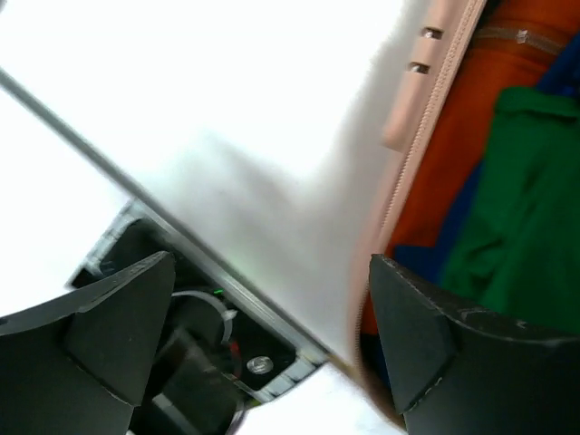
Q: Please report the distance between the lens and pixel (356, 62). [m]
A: roughly 0.253 m
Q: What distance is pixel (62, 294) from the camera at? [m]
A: roughly 0.344 m
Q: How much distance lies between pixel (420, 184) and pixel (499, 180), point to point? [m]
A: roughly 0.054 m
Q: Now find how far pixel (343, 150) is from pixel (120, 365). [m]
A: roughly 0.220 m
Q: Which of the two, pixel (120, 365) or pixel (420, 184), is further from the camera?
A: pixel (420, 184)
